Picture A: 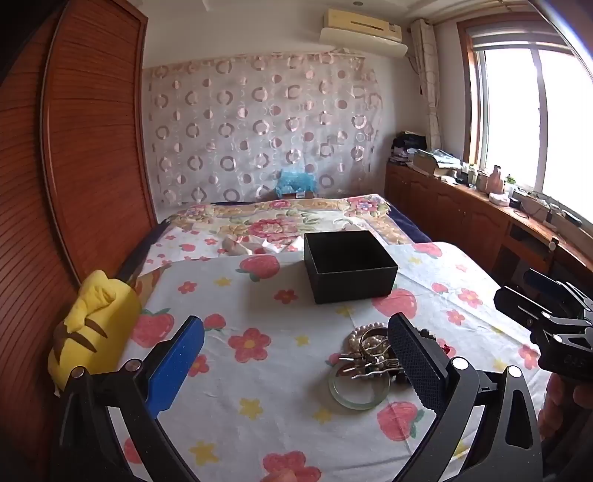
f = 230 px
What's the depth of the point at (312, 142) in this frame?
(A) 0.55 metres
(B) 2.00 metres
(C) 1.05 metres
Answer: B
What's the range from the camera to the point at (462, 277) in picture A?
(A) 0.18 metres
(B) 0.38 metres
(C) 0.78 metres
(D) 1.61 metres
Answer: B
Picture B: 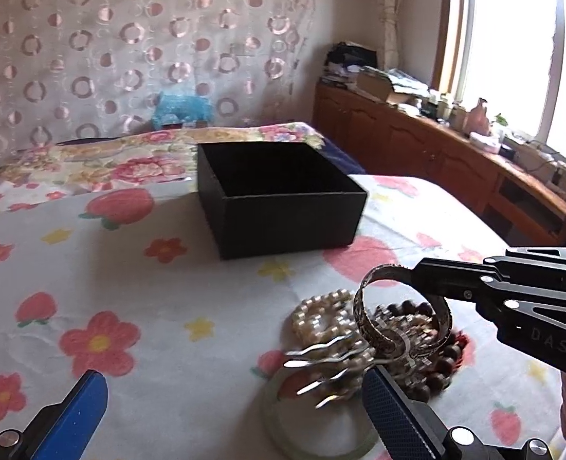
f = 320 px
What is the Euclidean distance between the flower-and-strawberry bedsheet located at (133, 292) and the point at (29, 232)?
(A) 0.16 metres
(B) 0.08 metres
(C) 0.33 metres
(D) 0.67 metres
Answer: A
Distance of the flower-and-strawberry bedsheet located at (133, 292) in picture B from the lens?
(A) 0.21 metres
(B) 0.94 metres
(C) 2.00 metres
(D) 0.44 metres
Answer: A
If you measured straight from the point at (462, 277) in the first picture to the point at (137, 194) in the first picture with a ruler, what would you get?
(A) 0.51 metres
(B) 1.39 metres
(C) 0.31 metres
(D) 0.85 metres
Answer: B
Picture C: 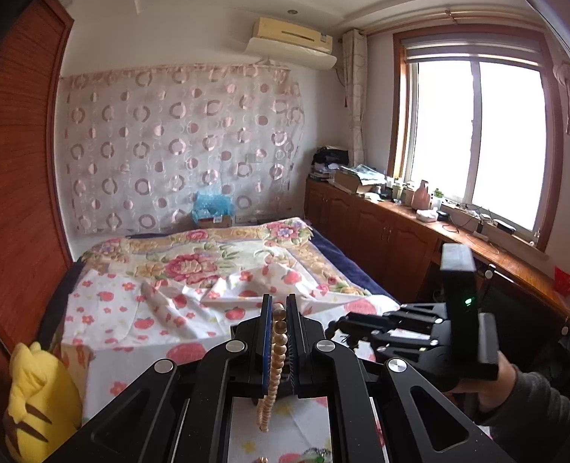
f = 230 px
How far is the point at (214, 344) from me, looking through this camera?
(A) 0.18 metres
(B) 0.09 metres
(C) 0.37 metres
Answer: C
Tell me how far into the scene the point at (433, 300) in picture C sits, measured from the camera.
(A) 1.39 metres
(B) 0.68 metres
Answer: A
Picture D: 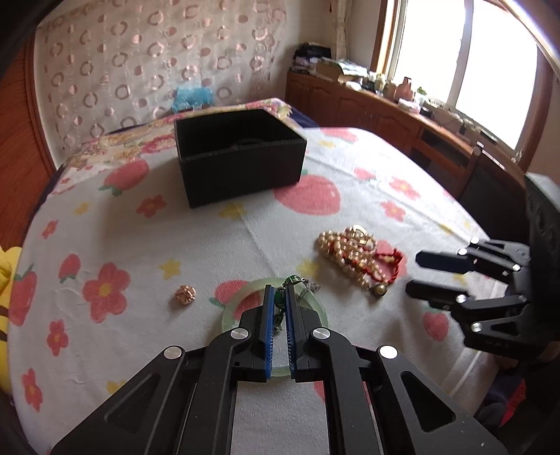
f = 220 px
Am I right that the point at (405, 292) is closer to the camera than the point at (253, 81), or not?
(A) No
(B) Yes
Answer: B
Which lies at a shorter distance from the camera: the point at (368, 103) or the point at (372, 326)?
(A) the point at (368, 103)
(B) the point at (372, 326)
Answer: B
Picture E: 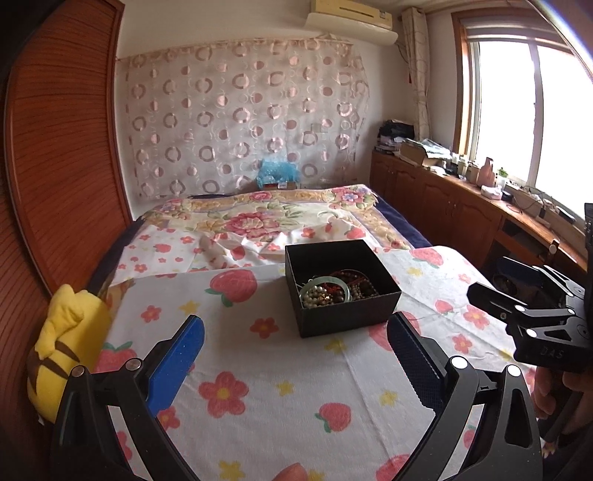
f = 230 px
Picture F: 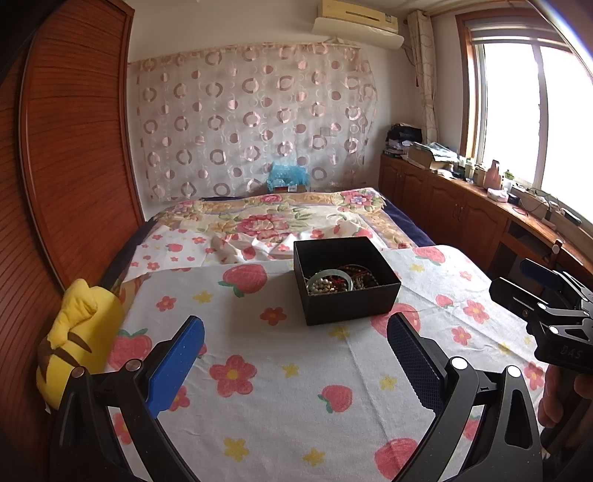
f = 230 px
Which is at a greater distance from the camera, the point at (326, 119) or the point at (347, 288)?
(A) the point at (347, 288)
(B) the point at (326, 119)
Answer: B
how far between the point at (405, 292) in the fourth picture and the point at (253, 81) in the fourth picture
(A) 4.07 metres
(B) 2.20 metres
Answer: B
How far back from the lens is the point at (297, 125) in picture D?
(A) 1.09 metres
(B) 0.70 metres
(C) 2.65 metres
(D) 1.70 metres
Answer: A
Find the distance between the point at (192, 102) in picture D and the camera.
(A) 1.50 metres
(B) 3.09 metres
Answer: A
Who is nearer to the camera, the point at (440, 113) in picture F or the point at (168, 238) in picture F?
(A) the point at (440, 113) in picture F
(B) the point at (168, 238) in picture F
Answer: B
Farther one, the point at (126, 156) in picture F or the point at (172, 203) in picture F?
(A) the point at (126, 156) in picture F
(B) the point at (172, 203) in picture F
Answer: B
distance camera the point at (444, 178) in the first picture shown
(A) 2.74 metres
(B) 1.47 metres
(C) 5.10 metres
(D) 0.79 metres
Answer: B
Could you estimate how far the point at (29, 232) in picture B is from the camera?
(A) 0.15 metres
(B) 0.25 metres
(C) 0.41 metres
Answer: B
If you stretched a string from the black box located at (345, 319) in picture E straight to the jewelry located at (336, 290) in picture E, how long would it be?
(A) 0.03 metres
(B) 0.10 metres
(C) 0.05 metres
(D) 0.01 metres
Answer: C
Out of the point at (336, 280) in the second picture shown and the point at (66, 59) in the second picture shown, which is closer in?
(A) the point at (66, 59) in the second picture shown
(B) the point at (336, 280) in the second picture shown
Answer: B
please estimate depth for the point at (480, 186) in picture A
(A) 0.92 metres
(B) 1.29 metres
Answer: B
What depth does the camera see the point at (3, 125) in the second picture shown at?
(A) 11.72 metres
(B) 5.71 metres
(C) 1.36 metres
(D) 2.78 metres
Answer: C
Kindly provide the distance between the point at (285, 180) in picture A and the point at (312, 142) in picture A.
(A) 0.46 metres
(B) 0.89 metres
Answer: A
